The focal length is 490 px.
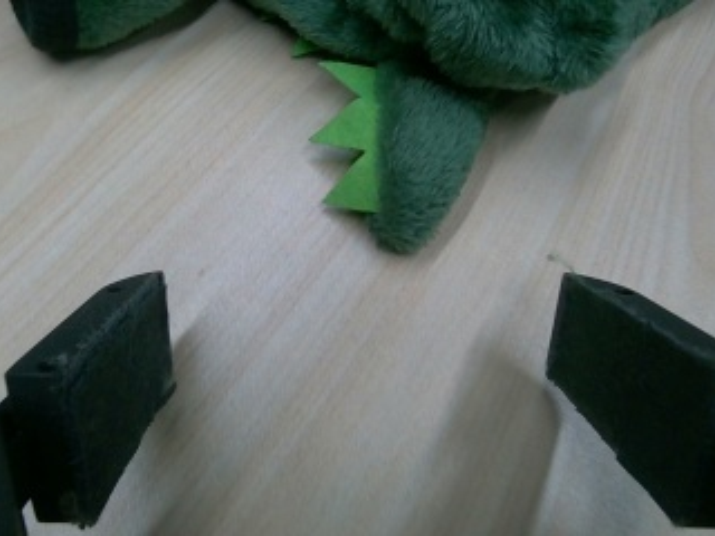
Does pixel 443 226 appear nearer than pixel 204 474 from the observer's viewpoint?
No

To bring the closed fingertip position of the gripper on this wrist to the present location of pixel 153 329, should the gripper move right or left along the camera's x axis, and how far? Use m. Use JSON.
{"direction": "left", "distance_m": 0.034}

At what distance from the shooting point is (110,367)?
0.204 feet

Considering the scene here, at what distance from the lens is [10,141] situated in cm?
12.1

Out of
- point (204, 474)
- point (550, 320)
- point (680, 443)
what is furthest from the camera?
point (550, 320)

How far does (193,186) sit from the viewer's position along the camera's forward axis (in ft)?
0.396

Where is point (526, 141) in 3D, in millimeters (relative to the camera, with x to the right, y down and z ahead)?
(47, -35, 139)

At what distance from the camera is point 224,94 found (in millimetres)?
136

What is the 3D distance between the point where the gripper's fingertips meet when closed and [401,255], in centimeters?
1.4

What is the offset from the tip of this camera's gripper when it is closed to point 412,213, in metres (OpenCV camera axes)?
(0.012, -0.019, -0.002)

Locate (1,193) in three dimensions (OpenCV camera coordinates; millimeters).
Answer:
(-90, -19, 114)

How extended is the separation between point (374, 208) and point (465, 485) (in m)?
0.062

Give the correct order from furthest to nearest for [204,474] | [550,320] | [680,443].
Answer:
[550,320] → [204,474] → [680,443]

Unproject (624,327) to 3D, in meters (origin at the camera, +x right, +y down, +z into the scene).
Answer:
(0.039, 0.009, 0.075)

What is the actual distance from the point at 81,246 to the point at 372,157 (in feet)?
0.239

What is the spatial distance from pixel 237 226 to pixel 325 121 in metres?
0.041

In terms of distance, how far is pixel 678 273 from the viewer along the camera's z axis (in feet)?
0.406

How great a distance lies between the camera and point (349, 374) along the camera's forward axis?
103mm

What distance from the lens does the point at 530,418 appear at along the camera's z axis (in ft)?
0.339

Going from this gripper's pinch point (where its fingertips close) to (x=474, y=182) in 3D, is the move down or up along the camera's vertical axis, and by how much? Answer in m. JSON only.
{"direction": "up", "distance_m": 0.029}

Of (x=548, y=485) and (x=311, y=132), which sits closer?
(x=548, y=485)

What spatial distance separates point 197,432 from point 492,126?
11.1 centimetres

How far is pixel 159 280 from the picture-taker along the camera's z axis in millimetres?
80

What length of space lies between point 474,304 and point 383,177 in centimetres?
3.6

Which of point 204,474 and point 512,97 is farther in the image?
point 512,97

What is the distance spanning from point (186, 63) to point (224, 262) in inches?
2.73

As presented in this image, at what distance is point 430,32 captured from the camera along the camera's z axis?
11.8cm
